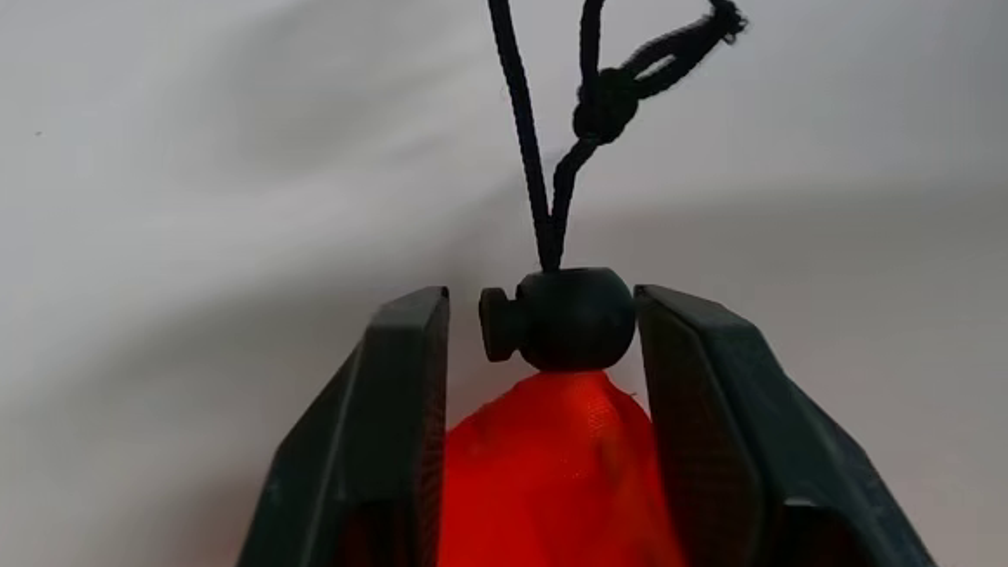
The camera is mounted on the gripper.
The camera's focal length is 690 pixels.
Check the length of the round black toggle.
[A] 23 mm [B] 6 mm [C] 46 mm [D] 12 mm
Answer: [A]
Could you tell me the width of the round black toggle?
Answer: 15 mm
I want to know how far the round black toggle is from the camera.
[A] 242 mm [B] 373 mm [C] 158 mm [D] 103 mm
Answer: [D]
